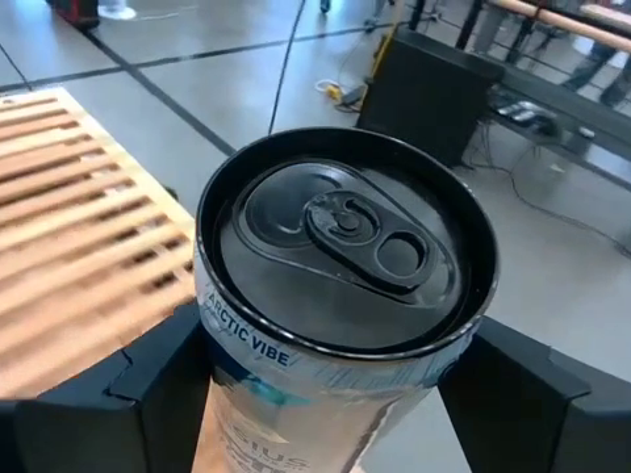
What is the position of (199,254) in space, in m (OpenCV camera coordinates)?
(-0.019, 0.003, 0.070)

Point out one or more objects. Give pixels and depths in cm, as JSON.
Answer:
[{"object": "slats", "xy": [0, 209], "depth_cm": 30.2}]

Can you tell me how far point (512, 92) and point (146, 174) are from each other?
2337 mm

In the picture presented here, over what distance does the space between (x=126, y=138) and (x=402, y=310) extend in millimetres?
2261

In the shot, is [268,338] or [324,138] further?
[324,138]

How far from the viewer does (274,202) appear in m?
0.079

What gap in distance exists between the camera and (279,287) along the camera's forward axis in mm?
70

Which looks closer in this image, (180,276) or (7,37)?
(180,276)

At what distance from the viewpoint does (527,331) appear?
5.628ft

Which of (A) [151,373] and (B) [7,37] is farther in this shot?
(B) [7,37]

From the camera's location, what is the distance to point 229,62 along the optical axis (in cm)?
291.2

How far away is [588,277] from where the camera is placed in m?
2.036

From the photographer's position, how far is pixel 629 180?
224.1 centimetres

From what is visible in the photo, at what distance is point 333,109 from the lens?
272.2 centimetres

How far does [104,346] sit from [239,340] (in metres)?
0.214

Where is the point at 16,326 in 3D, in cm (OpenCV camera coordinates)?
(-17.9, 5.4, 24.0)

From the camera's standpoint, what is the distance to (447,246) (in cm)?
8.0

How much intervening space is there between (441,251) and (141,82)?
2805 millimetres
